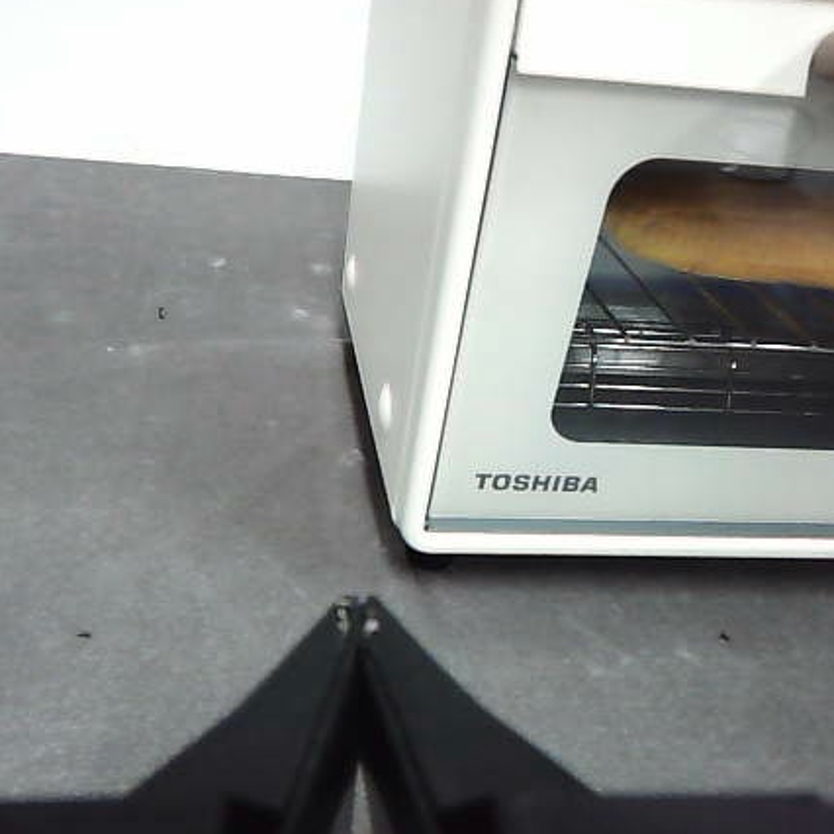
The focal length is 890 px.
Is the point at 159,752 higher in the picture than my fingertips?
no
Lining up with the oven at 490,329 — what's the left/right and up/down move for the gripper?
right 1.4 inches, up 0.6 inches
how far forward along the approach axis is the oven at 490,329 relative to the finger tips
approximately 5.6 inches
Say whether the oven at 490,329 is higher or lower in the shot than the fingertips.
higher
